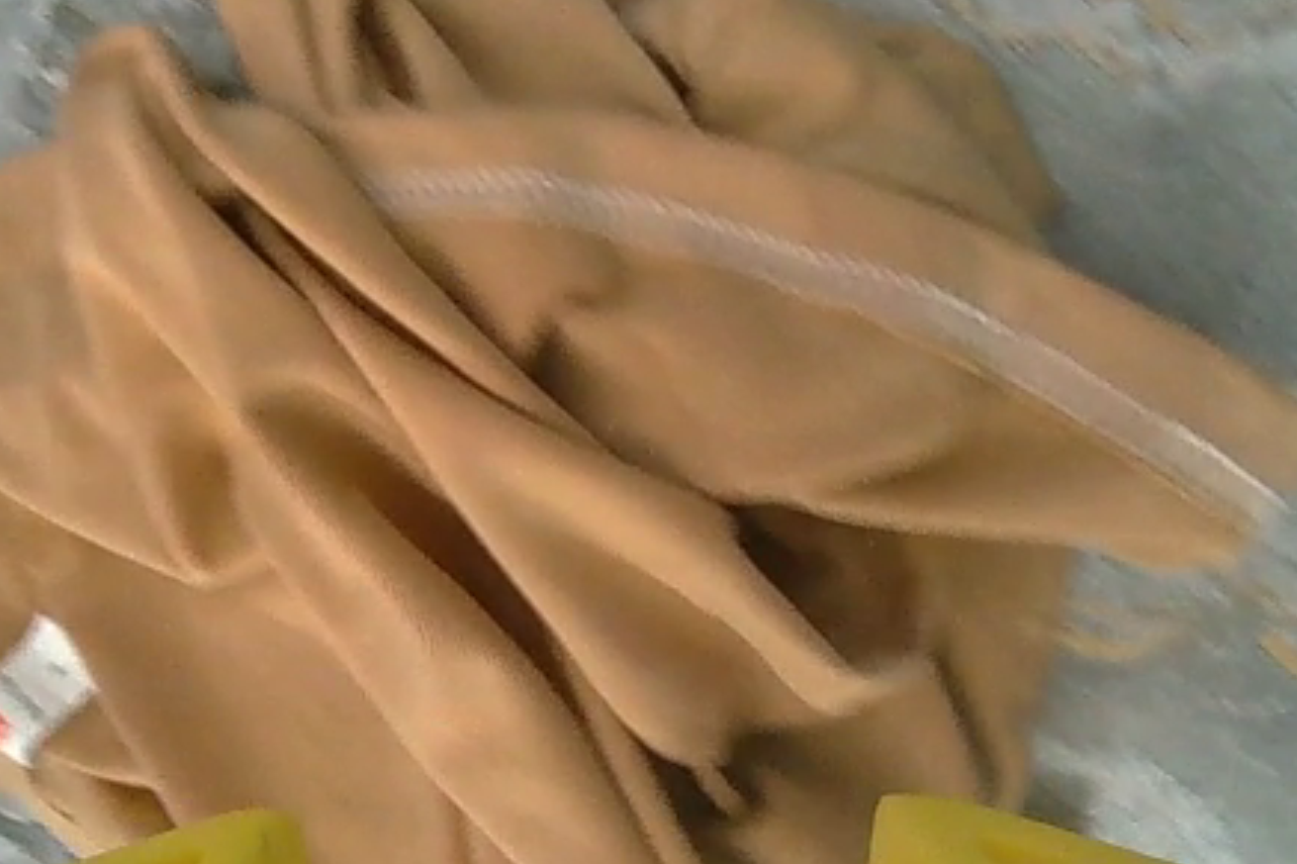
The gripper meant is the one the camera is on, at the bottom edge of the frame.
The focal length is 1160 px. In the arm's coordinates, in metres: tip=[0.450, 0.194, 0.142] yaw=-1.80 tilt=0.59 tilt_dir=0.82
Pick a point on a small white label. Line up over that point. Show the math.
Small white label: at (16, 708)
Going straight down, the gripper lands at: (924, 541)
Offset right in the picture ≈ -0.227 m
Offset up in the picture ≈ -0.068 m
Picture right, in the arm's axes = (cos(yaw), sin(yaw)) = (cos(-1.80), sin(-1.80)) = (-0.227, -0.974)
Picture up, in the arm's axes = (-sin(yaw), cos(yaw)) = (0.974, -0.227)
Move = offset right × picture right + offset up × picture up = -0.227 × (-0.227, -0.974) + (-0.068) × (0.974, -0.227) = (-0.015, 0.237) m
Goal = tip + move = (0.450, 0.194) + (-0.015, 0.237) = (0.435, 0.431) m
Length of the move = √((-0.015)² + 0.237²) = 0.237 m
Lined up to begin with (within 0.02 m)? 0.237 ≥ 0.02, so no
